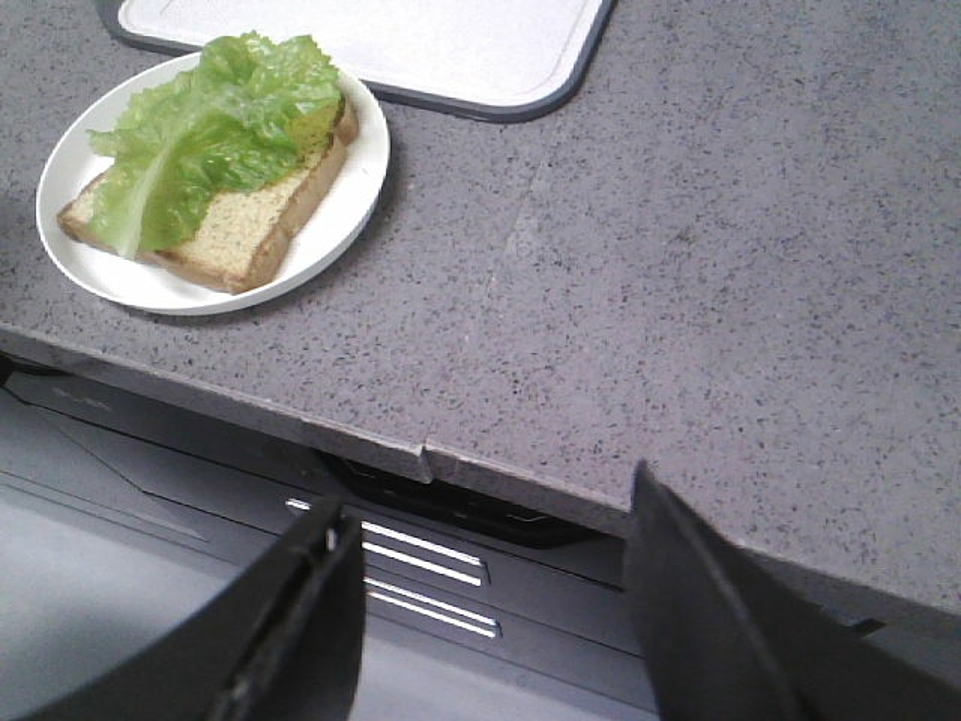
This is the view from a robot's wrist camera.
What's the distance from the claw tips to the bread?
27.6 cm.
What's the distance from the claw tips to the lettuce?
31.2 cm.
What's the distance from the claw tips to the plate seen at 131,284?
31.2 cm.
